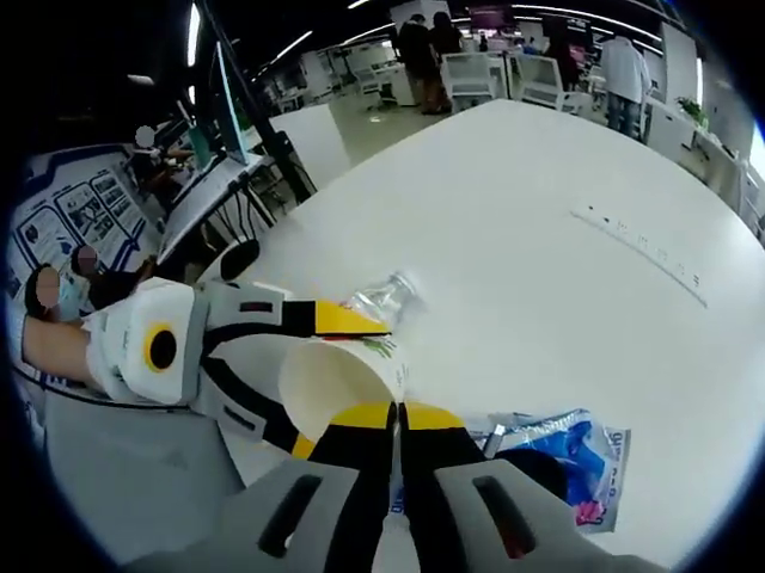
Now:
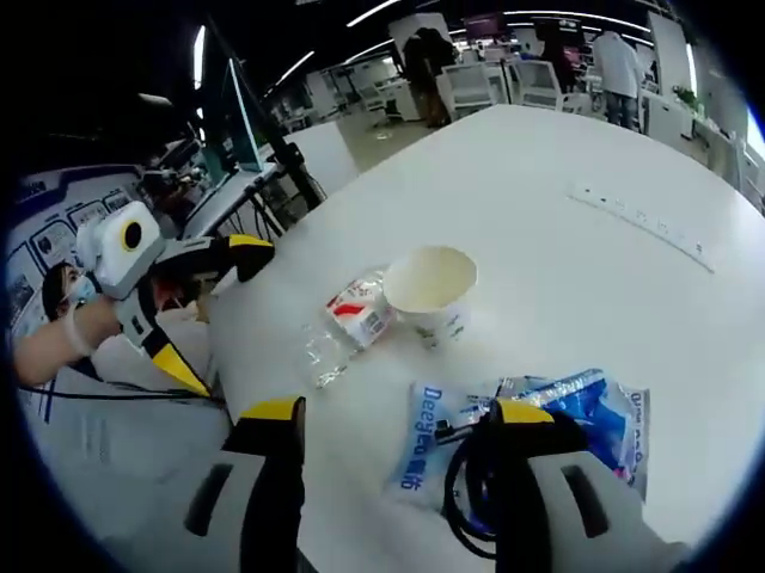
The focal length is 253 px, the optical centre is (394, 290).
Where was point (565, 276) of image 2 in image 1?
[561, 304]
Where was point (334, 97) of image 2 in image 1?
[329, 77]
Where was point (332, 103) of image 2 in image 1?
[327, 83]
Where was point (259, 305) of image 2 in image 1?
hidden
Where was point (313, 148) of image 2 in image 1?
[304, 133]
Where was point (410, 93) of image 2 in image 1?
[407, 78]
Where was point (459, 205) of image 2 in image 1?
[455, 214]
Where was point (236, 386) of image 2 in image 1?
hidden
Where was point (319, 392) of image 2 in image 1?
hidden
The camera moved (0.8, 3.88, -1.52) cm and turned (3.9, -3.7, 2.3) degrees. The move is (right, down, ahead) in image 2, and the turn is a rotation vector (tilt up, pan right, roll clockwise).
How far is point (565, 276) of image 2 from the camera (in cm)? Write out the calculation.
Same point in image 1: (561, 304)
Lens distortion: too large to triangulate
Depth by eye ≈ 23.3 cm
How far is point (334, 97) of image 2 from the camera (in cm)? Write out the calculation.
Same point in image 1: (329, 77)
Lens distortion: too large to triangulate
Depth by eye ≈ 421.3 cm
